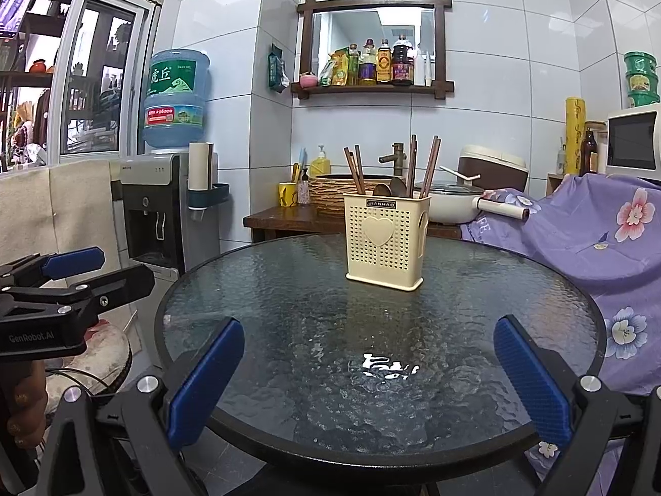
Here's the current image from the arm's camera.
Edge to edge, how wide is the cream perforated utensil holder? Best guess: 13.9 centimeters.
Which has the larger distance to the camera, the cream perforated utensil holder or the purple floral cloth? The farther one is the purple floral cloth.
